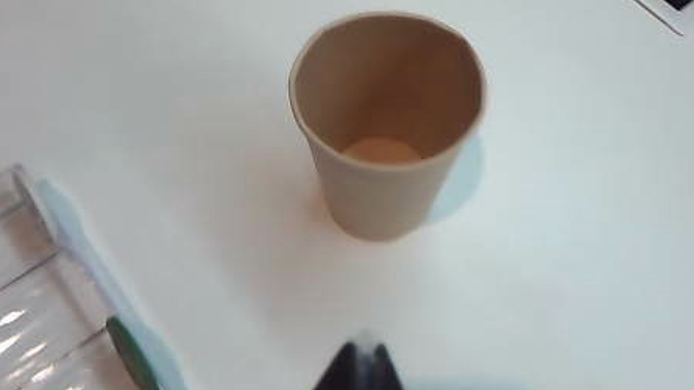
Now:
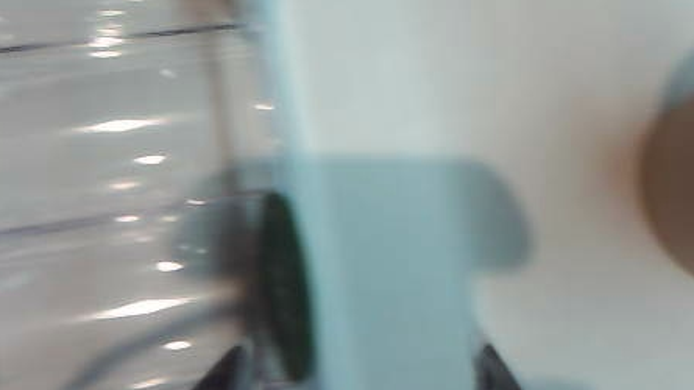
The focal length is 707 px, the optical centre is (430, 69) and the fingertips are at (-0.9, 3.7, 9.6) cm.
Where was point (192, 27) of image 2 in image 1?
[36, 264]
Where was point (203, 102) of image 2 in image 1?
[57, 300]
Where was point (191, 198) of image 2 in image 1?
[68, 355]
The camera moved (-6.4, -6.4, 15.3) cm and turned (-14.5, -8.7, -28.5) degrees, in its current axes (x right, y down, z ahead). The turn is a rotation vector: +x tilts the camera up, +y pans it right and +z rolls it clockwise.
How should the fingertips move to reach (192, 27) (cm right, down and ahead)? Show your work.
Same point in image 1: (36, 264)
Lens distortion: small
Corrected for the turn = (36, 264) rotated by (14.5, 8.7, 28.5) degrees = (166, -89)
Parallax in y = -89 - 27 = -116 px
Pixels from centre = -89 - 69 = -158 px
Depth = (focal length * move down - pixels from centre * move ahead) / parallax = (707 * (-6.4) - (-158) * 15.3) / (-116) = (-4524.8 - (-2417.4)) / (-116) = -2107.4 / (-116) = 18.2 cm
Right of the camera = (x - centre x) * depth / focal length = (192 - 430) * 18.2 / 707 = -6.1 cm
Down from the camera = (y - centre y) * depth / focal length = (27 - 69) * 18.2 / 707 = -1.1 cm
From the fingertips = (right, down, depth) - fingertips = (-6.1, -1.1, 18.2) - (-0.9, 3.7, 9.6) = (-5.2, -4.8, 8.6) cm
Between the fingers? no
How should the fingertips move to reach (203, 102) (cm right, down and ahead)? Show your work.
Same point in image 1: (57, 300)
Lens distortion: small
Corrected for the turn = (57, 300) rotated by (14.5, 8.7, 28.5) degrees = (170, -50)
Parallax in y = -50 - 102 = -152 px
Pixels from centre = -50 - 69 = -119 px
Depth = (focal length * move down - pixels from centre * move ahead) / parallax = (707 * (-6.4) - (-119) * 15.3) / (-152) = (-4524.8 - (-1820.7)) / (-152) = -2704.1 / (-152) = 17.8 cm
Right of the camera = (x - centre x) * depth / focal length = (203 - 430) * 17.8 / 707 = -5.7 cm
Down from the camera = (y - centre y) * depth / focal length = (102 - 69) * 17.8 / 707 = 0.8 cm
From the fingertips = (right, down, depth) - fingertips = (-5.7, 0.8, 17.8) - (-0.9, 3.7, 9.6) = (-4.8, -2.9, 8.2) cm
Between the fingers? no
